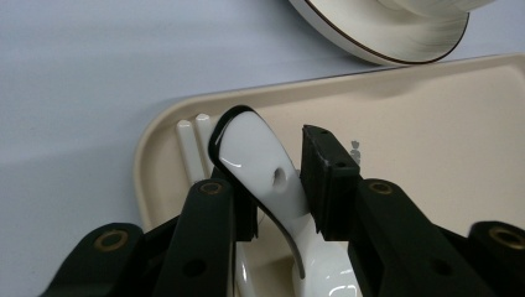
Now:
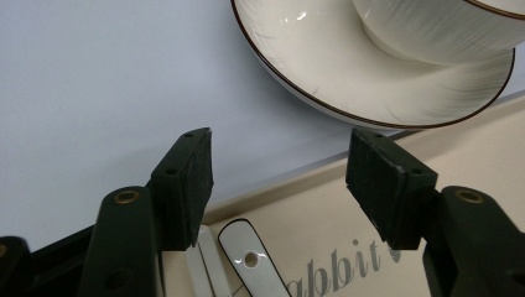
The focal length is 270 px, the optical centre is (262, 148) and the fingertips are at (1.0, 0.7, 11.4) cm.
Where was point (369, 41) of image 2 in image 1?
out of view
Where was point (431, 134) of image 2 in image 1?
[396, 74]
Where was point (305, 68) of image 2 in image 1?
out of view
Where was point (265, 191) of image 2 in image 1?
[260, 92]
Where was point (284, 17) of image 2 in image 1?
out of view
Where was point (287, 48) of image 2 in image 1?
out of view
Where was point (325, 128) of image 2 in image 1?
[315, 52]
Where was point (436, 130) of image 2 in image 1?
[400, 72]
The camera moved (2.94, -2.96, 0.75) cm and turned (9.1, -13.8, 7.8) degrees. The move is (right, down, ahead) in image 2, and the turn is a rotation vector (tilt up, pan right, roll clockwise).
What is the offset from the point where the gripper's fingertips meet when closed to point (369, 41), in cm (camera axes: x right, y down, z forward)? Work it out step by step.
In image 1: out of view, so can't triangulate
Depth ≈ 18.4 cm
Right of the camera ≈ 7.4 cm
Down from the camera ≈ -7.4 cm
Offset = (right, down, depth) - fingertips = (7.4, -7.4, 18.4) - (1.0, 0.7, 11.4) = (6.4, -8.1, 7.0) cm
Would closing now pinch that exact spot? no
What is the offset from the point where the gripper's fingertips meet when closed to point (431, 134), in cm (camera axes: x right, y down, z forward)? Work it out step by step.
In image 1: (396, 74)
Lens distortion: small
Corrected for the turn = (396, 74) rotated by (-9.1, 13.8, -7.8) degrees = (471, 86)
Shift in y = 86 - 134 = -48 px
Pixels from centre = 86 - 148 = -62 px
Depth = (focal length · move down - pixels from centre · move ahead) / shift = (270 · (-2.96) - (-62) · 0.75) / (-48) = (-799.2 - (-46.5)) / (-48) = -752.7 / (-48) = 15.7 cm
Right of the camera = (x - centre x) · depth / focal length = (431 - 262) · 15.7 / 270 = 9.8 cm
Down from the camera = (y - centre y) · depth / focal length = (134 - 148) · 15.7 / 270 = -0.8 cm
Offset = (right, down, depth) - fingertips = (9.8, -0.8, 15.7) - (1.0, 0.7, 11.4) = (8.8, -1.5, 4.3) cm
Would closing now pinch that exact spot? no
